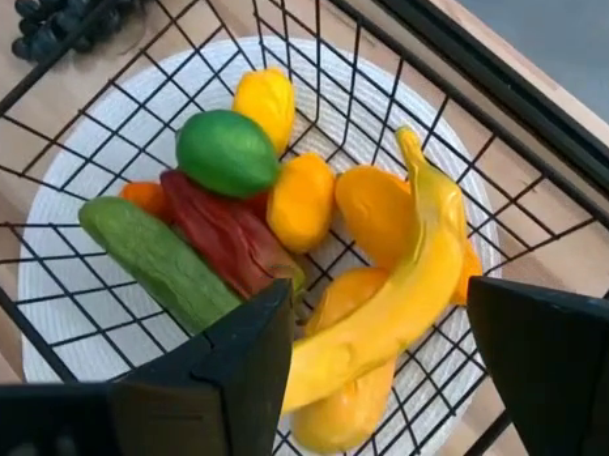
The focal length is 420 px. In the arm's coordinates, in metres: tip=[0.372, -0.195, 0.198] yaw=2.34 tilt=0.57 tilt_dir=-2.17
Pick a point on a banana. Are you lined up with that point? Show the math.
Banana: pixel (408, 293)
Where the gripper would land: (388, 301)
Error right in the image ≈ 0.011 m
Error up in the image ≈ 0.004 m
Image right, in the arm's axes = (cos(yaw), sin(yaw)) = (cos(2.34), sin(2.34)) = (-0.696, 0.718)
Image up, in the arm's axes = (-sin(yaw), cos(yaw)) = (-0.718, -0.696)
Move = error right × image right + error up × image up = 0.011 × (-0.696, 0.718) + 0.004 × (-0.718, -0.696) = (-0.011, 0.005) m
New position = tip + move = (0.372, -0.195) + (-0.011, 0.005) = (0.361, -0.190) m
Length of the move = √((-0.011)² + 0.005²) = 0.012 m
Lined up (within 0.02 m)? 0.012 < 0.02, so yes
